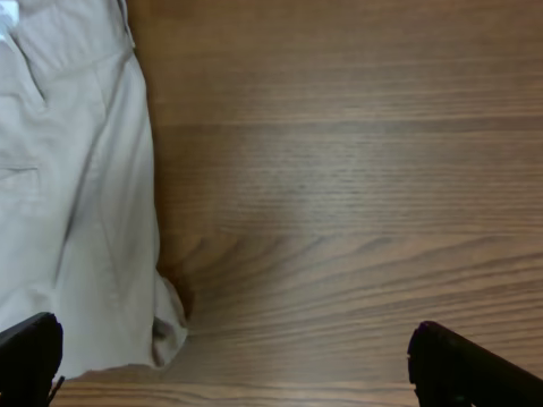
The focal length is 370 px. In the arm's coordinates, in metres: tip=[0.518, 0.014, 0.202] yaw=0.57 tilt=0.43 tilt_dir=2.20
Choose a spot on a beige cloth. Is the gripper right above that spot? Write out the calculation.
Beige cloth: at (16, 235)
Where the gripper would land: (243, 238)
Offset right in the image ≈ -0.187 m
Offset up in the image ≈ 0.000 m
Image right, in the arm's axes = (cos(yaw), sin(yaw)) = (cos(0.57), sin(0.57)) = (0.842, 0.540)
Image up, in the arm's axes = (-sin(yaw), cos(yaw)) = (-0.540, 0.842)
Move = offset right * image right + offset up * image up = -0.187 * (0.842, 0.540) + 0.000 * (-0.540, 0.842) = (-0.157, -0.101) m
Goal = tip + move = (0.518, 0.014) + (-0.157, -0.101) = (0.361, -0.087) m
Length of the move = sqrt((-0.157)^2 + (-0.101)^2) = 0.187 m
Lined up (within 0.02 m)? 0.187 >= 0.02, so no
